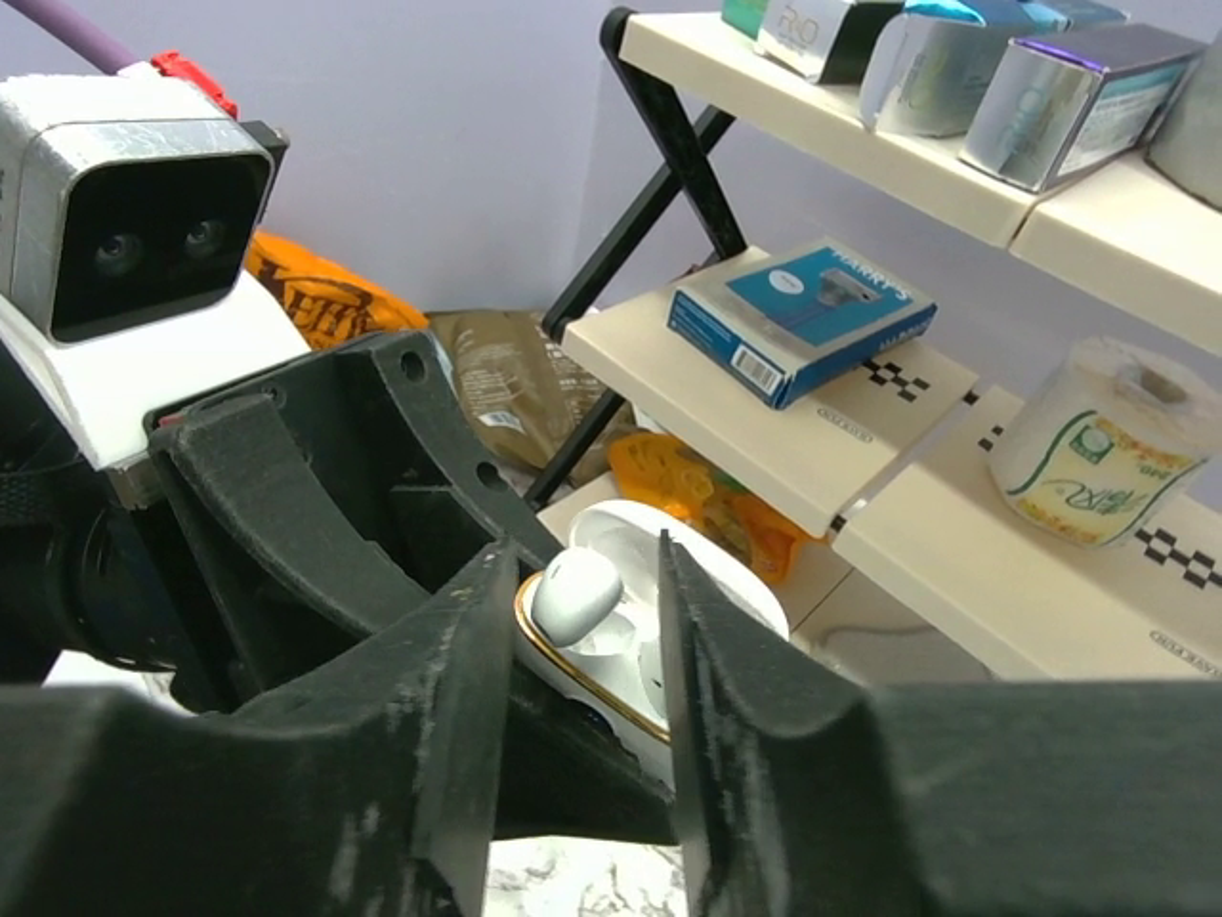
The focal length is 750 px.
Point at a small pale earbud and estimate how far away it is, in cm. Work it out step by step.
Location: (579, 591)
Endpoints: (539, 629), (608, 560)
Apparent span = √((608 − 539)² + (629 − 560)²) = 98 px
Real span ≈ 1.9 cm
Distance from the camera = focal length × real span ÷ apparent span = 750 × 1.9 ÷ 98 = 14.5 cm
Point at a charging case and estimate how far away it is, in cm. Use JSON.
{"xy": [596, 673], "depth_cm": 14.8}
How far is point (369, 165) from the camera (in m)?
0.696
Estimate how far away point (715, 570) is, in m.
0.151
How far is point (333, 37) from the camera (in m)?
0.605
